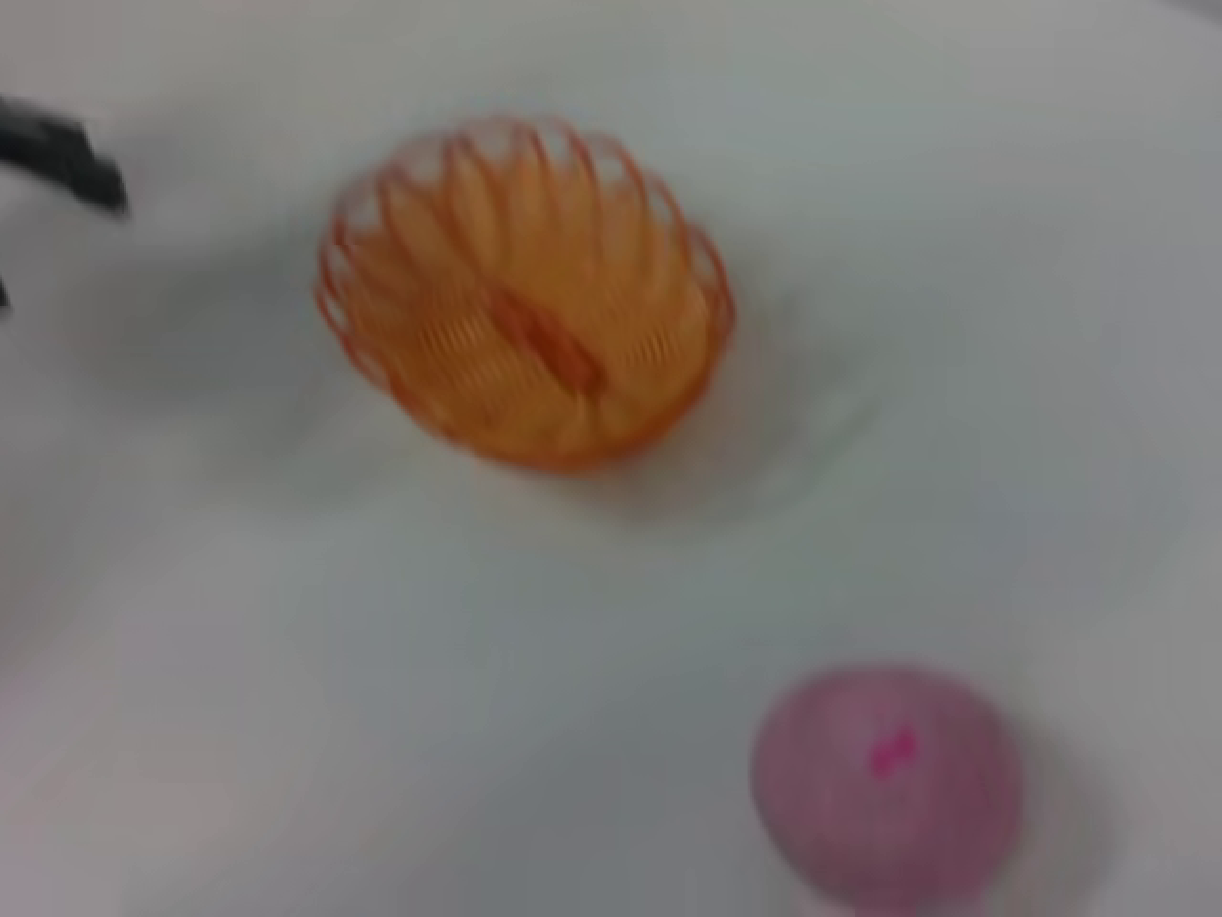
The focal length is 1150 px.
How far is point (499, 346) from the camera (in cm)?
43.7
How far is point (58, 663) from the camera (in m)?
0.417
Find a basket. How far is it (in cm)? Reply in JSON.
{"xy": [526, 293], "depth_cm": 45.0}
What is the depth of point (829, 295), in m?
0.421
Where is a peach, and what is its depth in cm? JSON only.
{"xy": [888, 780], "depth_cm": 28.6}
